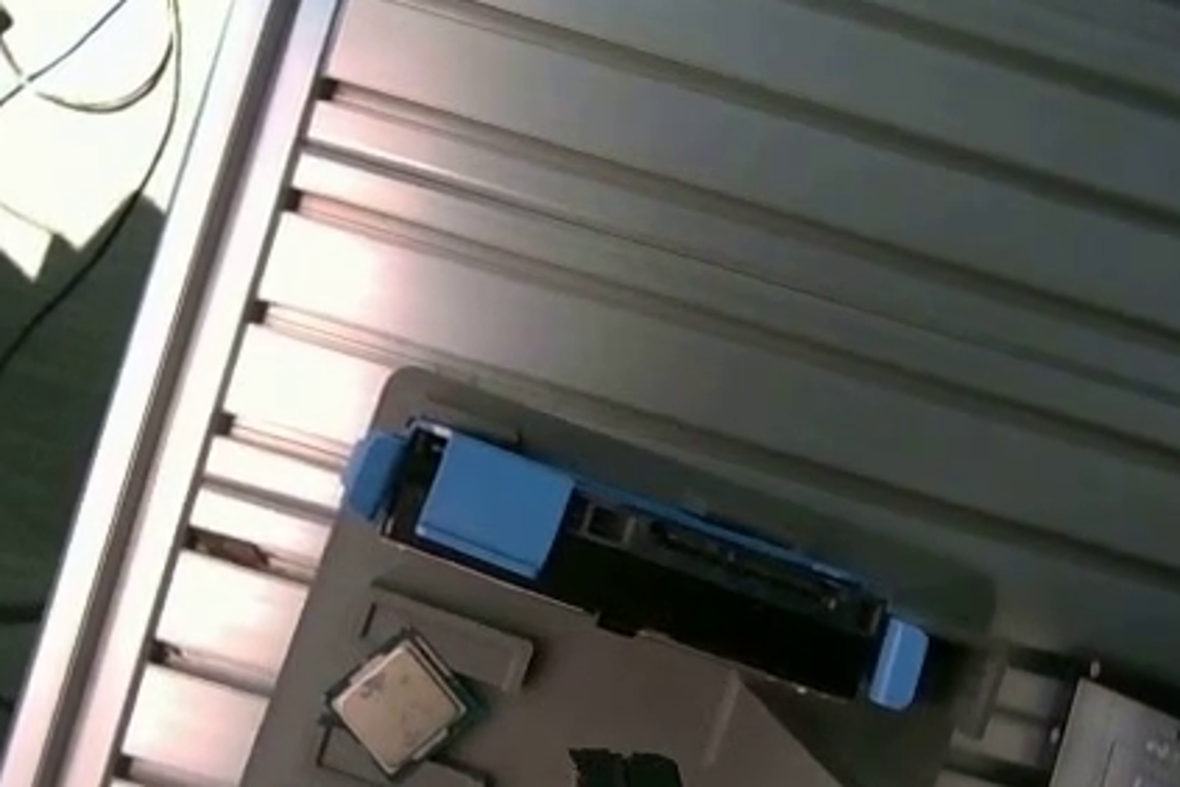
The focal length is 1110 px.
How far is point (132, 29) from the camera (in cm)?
121.1
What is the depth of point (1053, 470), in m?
0.378
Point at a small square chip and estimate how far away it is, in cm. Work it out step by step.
Location: (405, 704)
Opposite edges: (364, 662), (440, 747)
Span in the image = sqrt((440 - 364)^2 + (747 - 662)^2) = 114 px
True span ≈ 3.7 cm
Distance from the camera = focal length * true span / span in the image = 1110 * 3.7 / 114 = 36.0 cm
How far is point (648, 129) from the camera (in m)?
0.379
